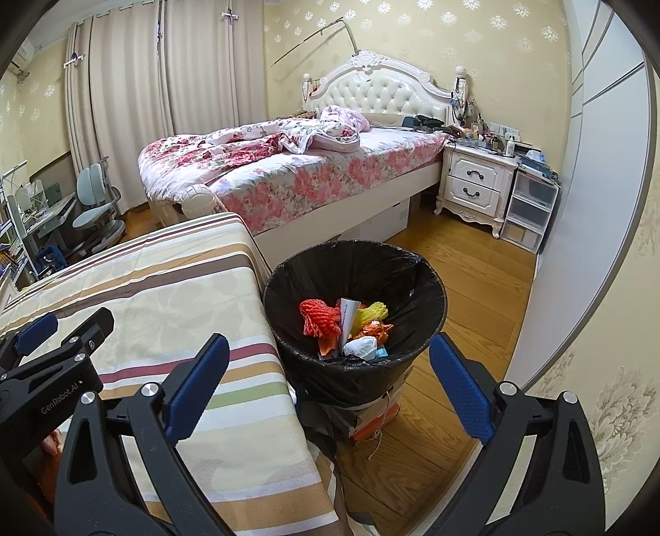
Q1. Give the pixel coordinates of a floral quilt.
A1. (288, 164)

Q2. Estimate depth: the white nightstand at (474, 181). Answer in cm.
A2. 145.6 cm.

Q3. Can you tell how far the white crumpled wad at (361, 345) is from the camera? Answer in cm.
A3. 34.3 cm.

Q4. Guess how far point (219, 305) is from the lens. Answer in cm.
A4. 25.1 cm.

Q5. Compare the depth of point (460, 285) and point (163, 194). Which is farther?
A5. Point (460, 285).

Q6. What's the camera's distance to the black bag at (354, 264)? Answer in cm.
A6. 48.4 cm.

